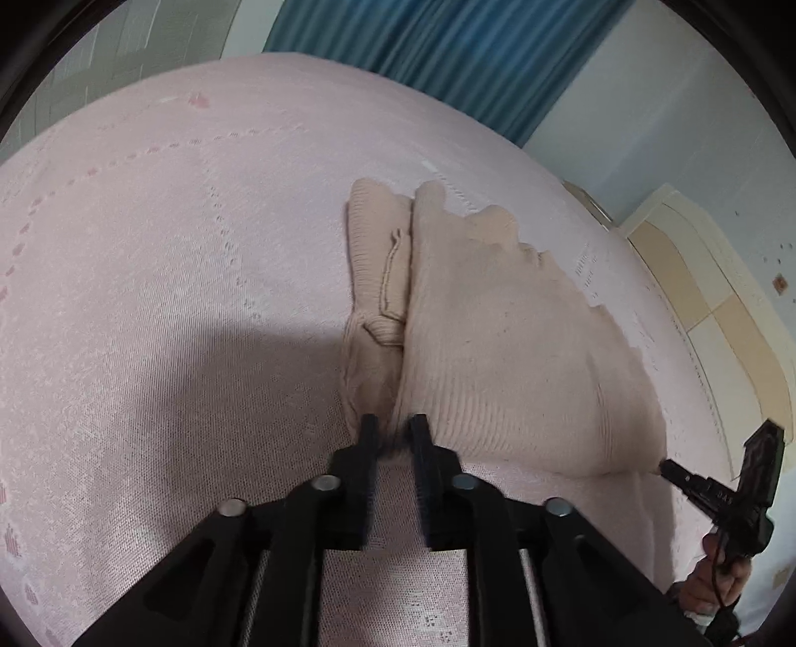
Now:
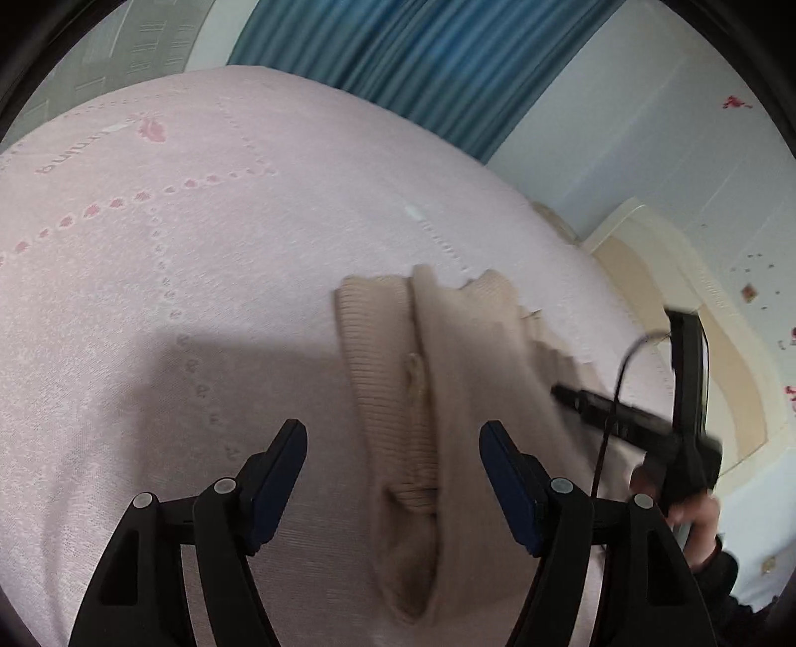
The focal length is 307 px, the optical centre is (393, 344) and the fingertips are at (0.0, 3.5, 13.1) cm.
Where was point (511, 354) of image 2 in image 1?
[503, 263]
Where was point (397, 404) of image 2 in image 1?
[381, 259]
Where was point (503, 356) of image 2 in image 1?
[493, 261]
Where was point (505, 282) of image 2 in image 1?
[507, 215]
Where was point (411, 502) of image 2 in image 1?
[381, 332]
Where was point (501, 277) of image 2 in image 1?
[504, 211]
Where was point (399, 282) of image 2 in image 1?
[401, 199]
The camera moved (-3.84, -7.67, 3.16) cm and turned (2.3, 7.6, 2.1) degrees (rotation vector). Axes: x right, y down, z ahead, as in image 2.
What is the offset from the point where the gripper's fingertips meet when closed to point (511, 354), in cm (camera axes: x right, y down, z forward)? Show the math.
In image 1: (503, 263)
Lens distortion: too large to triangulate
Depth by eye ≈ 25.5 cm
Right of the camera ≈ 10.3 cm
Down from the camera ≈ 0.9 cm
Offset = (right, down, depth) - fingertips = (10.3, 0.9, 25.5) - (0.0, 3.5, 13.1) = (10.3, -2.6, 12.4) cm
Between the fingers? no
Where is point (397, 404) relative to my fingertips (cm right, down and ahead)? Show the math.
In image 1: (381, 259)
Lens distortion: small
With the camera's turn undone = (381, 259) rotated by (-2.3, -7.6, -2.1) degrees = (337, 272)
Disparity in y = 272 - 404 = -132 px
Pixels from centre = 272 - 344 = -72 px
Depth = (focal length · move down - pixels from centre · move ahead) / disparity = (307 · (-7.67) - (-72) · 3.16) / (-132) = (-2354.69 - (-227.52)) / (-132) = -2127.17 / (-132) = 16.1 cm
Right of the camera = (x - centre x) · depth / focal length = (397 - 393) · 16.1 / 307 = 0.2 cm
Down from the camera = (y - centre y) · depth / focal length = (404 - 344) · 16.1 / 307 = 3.1 cm
Offset = (right, down, depth) - fingertips = (0.2, 3.1, 16.1) - (0.0, 3.5, 13.1) = (0.2, -0.4, 3.0) cm
Between the fingers? no
